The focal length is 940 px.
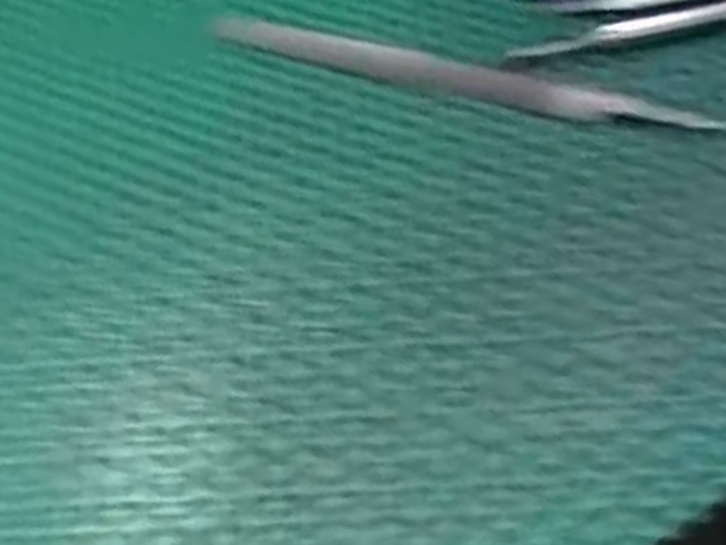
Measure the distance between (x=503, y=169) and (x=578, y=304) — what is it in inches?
3.02

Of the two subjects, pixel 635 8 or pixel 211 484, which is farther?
pixel 635 8

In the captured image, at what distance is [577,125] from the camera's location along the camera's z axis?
17.44 inches

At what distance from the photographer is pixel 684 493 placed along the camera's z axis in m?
0.346

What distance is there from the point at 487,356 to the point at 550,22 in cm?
19.2

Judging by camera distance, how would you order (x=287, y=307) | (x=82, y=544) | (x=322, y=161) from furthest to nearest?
1. (x=322, y=161)
2. (x=287, y=307)
3. (x=82, y=544)

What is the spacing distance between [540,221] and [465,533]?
0.145 metres

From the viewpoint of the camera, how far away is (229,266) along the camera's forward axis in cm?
40.6

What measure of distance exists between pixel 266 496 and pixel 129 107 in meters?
0.220

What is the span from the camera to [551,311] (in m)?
0.392

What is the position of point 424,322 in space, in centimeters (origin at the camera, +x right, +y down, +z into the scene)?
(2.5, 2.1, 39.1)

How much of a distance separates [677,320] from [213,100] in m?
0.244

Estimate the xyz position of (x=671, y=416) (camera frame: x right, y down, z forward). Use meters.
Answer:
(0.118, 0.056, 0.366)

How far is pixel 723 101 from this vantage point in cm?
45.1

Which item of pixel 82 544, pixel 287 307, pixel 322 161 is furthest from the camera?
pixel 322 161

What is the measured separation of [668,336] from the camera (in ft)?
1.260

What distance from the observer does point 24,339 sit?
0.388 metres

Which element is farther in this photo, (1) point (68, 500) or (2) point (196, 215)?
(2) point (196, 215)

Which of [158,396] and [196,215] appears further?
[196,215]

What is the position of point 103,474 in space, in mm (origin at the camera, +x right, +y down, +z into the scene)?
(-101, 79, 355)

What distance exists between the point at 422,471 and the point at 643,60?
0.774 feet

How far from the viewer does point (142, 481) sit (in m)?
0.353

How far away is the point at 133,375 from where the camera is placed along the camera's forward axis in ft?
1.237
